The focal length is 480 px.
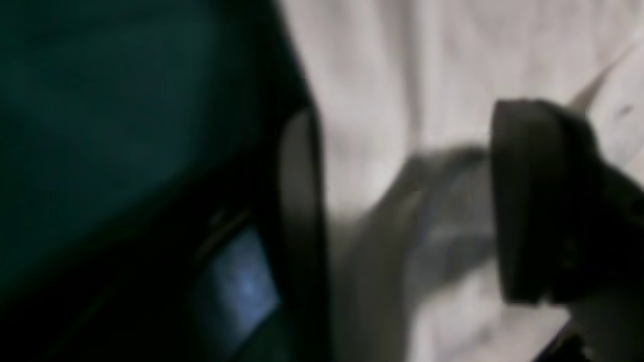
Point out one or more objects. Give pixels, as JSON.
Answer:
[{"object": "T-shirt", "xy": [469, 29]}]

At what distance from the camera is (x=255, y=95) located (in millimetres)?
99

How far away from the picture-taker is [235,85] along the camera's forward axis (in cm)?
9.6

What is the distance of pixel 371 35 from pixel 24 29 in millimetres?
61

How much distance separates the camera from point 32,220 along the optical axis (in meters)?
0.082

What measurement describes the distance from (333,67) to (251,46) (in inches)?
0.71

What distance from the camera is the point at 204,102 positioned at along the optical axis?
0.093 meters

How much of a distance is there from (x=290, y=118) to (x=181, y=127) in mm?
20

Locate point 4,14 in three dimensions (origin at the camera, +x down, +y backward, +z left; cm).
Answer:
(-2.3, -7.4, 4.2)

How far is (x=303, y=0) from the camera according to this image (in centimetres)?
10.0

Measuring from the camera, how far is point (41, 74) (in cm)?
7.9

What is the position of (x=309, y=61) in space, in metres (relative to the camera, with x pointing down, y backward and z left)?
(-0.025, -0.103, 0.002)

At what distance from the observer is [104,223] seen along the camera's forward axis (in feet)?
0.286

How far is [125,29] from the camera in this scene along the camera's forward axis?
0.083 meters
